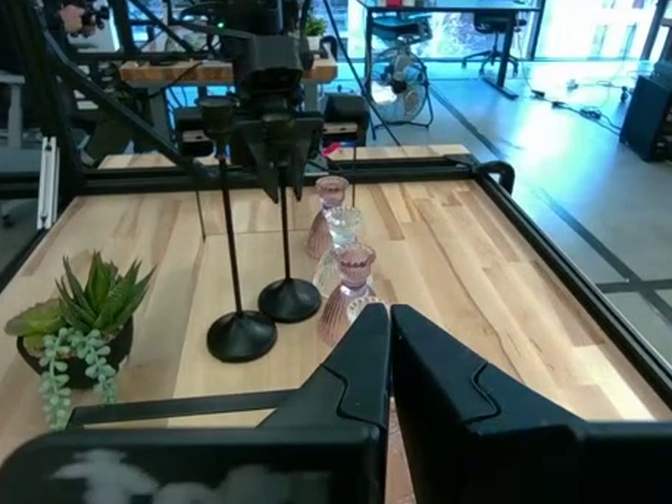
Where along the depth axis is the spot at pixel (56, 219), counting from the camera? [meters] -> 0.770
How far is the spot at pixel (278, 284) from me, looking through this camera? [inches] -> 20.5
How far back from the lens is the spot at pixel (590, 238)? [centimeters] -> 235.8
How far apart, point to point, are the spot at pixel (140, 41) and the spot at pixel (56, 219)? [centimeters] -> 156.6
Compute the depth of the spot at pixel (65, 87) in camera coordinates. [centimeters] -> 77.3
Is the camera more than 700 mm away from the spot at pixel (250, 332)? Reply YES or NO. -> NO
